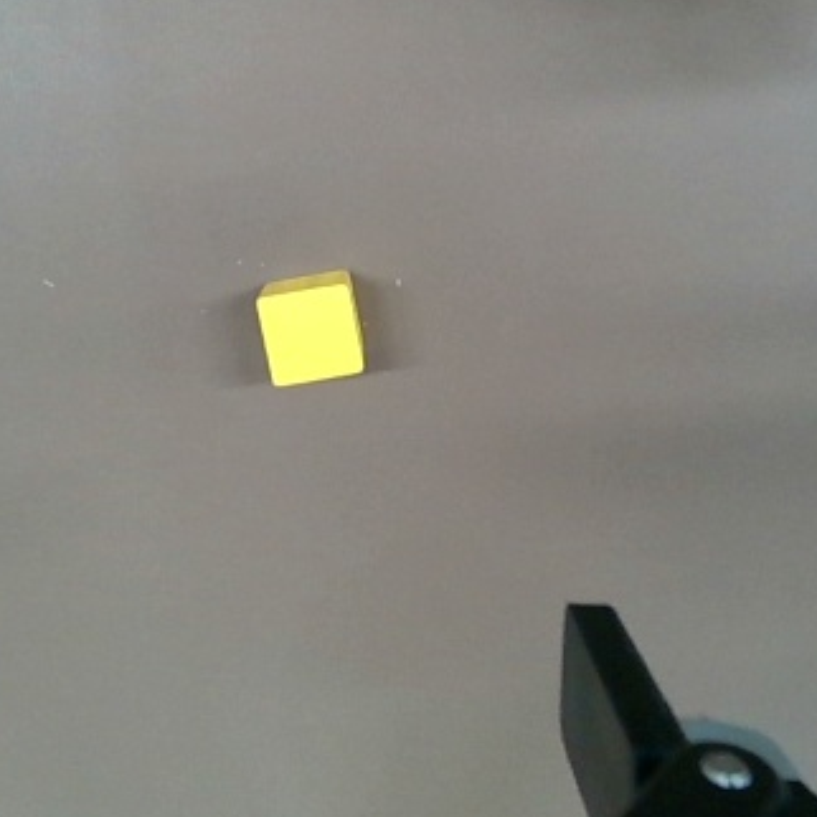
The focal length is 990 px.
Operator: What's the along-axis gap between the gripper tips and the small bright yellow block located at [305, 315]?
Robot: 35.4 cm
